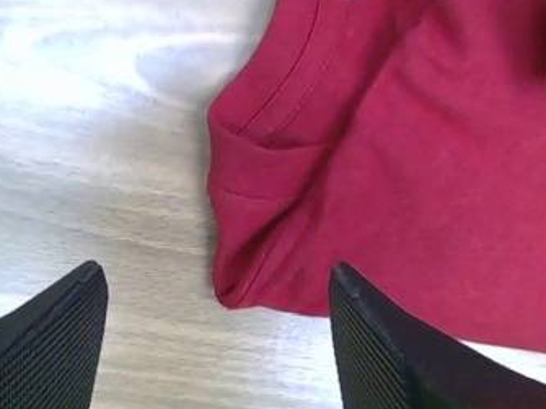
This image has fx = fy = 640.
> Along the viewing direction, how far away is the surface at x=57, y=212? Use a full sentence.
Along the camera's viewing axis, the surface at x=57, y=212 is 22.5 cm out.
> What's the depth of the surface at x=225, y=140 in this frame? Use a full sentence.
From the lens, the surface at x=225, y=140 is about 22.4 cm away.
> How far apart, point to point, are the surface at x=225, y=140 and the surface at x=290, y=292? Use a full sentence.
distance from the surface at x=225, y=140 to the surface at x=290, y=292 is roughly 6.1 cm
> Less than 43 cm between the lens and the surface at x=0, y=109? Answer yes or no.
yes
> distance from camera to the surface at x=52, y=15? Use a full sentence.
Measured from the camera, the surface at x=52, y=15 is 21.6 cm away.
